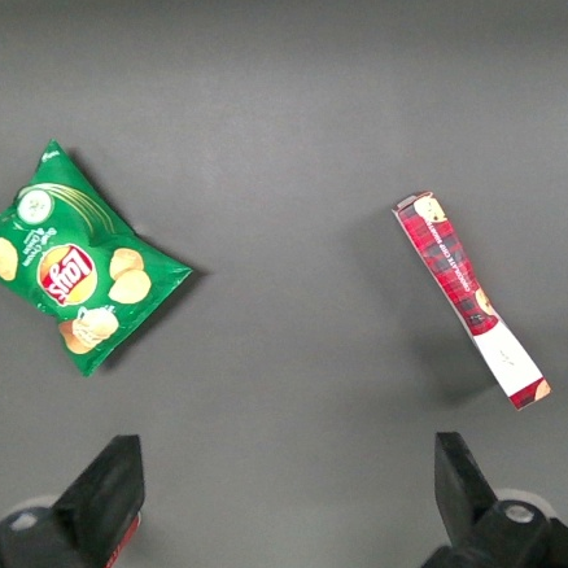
Please report the up or down distance, in the wrist camera image, between the gripper's pointing line and the green crinkled crisp bag at (69,257). Answer in a sentence. Nudge it 1.1 centimetres up.
How far do I need to slide sideways to line up with the green crinkled crisp bag at (69,257)? Tell me briefly. 24.2 centimetres left, more or less.
The green crinkled crisp bag at (69,257): still ahead of the fingertips after they advance 20 centimetres in the direction they face? yes
